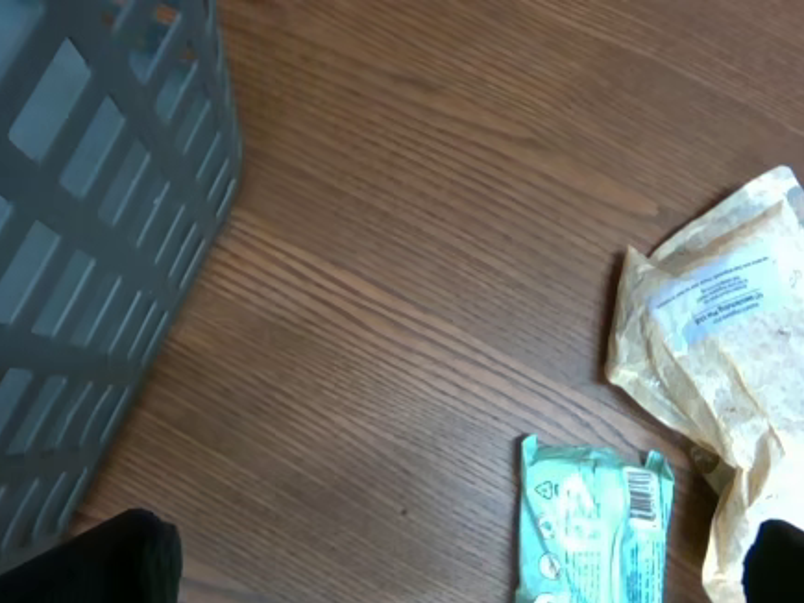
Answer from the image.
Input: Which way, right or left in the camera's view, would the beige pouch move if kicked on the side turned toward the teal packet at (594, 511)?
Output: Right
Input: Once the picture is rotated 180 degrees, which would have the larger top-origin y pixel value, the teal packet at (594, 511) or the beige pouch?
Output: The beige pouch
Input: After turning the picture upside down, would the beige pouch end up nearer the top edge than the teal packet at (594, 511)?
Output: No
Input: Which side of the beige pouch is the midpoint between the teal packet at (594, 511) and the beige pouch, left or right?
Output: Left
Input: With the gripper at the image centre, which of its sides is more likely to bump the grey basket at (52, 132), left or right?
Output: Left
